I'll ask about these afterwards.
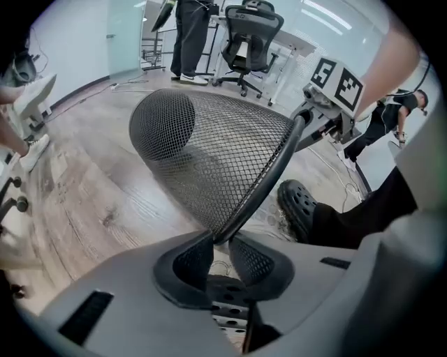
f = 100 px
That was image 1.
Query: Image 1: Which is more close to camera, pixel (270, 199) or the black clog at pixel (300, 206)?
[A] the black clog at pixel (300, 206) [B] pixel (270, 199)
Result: A
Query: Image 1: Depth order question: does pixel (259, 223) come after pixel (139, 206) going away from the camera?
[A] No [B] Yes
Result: B
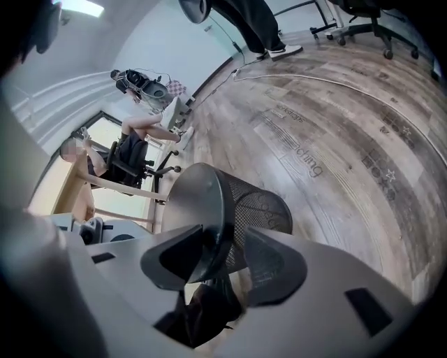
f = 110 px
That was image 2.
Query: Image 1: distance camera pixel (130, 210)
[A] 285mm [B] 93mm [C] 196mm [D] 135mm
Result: C
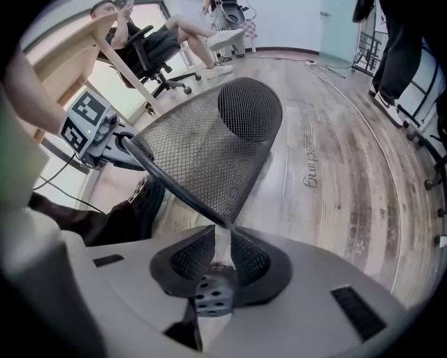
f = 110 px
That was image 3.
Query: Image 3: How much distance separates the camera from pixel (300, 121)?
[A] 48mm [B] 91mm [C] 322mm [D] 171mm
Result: C
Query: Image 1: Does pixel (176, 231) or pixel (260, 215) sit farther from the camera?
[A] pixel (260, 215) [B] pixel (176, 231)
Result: A
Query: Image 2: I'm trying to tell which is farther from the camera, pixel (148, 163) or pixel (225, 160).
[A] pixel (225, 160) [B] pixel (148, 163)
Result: B
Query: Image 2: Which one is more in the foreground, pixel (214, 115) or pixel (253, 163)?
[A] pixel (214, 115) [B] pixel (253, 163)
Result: B
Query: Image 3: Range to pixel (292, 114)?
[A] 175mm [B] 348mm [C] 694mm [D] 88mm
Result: B
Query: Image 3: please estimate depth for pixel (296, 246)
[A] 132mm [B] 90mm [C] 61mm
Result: C
